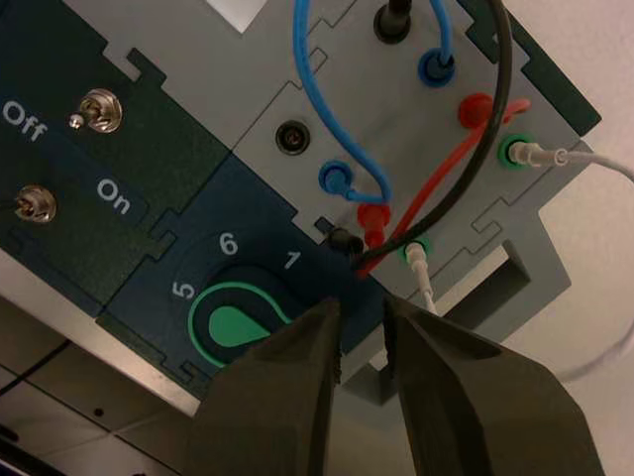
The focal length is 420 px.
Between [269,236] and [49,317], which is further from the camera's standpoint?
[49,317]

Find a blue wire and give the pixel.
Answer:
(313, 95)

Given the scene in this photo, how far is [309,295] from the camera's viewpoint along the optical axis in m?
0.191

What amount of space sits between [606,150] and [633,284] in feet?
0.303

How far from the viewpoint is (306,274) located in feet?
0.617

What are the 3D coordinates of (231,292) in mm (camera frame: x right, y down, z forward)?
(-35, 22, 175)

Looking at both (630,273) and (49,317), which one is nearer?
(630,273)

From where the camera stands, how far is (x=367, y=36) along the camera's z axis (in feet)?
0.512

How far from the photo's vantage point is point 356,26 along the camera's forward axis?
0.155 meters

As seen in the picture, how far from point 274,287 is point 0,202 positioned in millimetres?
113

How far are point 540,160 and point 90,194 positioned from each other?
18.1 cm

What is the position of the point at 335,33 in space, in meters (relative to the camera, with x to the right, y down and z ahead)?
(0.007, -0.077, 0.157)

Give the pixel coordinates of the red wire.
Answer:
(433, 183)

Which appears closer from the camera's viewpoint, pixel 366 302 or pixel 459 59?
pixel 459 59

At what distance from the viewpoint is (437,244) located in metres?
0.178

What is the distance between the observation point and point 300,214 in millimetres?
180

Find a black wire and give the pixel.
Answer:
(494, 120)

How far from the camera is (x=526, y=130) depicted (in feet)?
0.524

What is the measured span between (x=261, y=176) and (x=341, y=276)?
0.182 feet

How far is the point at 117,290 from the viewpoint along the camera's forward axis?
201 mm
